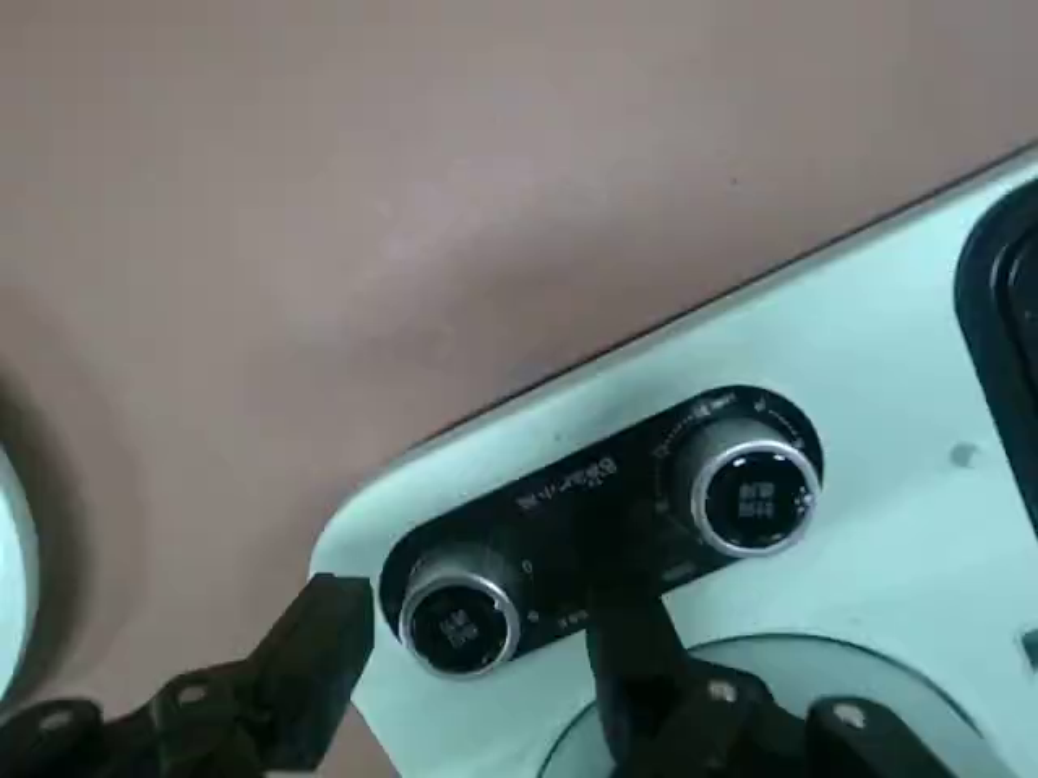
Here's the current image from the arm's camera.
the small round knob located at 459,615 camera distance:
7 in
